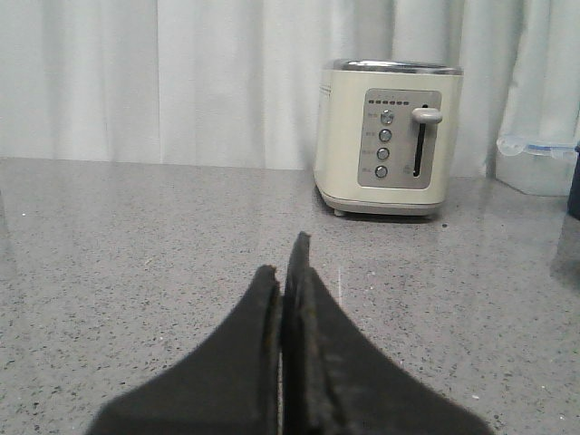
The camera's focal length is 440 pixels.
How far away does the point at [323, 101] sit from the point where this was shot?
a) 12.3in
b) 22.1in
b
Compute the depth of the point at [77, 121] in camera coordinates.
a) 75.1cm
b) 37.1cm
a
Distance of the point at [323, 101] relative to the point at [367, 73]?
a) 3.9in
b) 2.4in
a
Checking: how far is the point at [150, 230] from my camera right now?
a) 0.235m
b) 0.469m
b
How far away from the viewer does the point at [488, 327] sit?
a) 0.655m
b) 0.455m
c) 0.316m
c
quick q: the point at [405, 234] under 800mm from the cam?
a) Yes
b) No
a
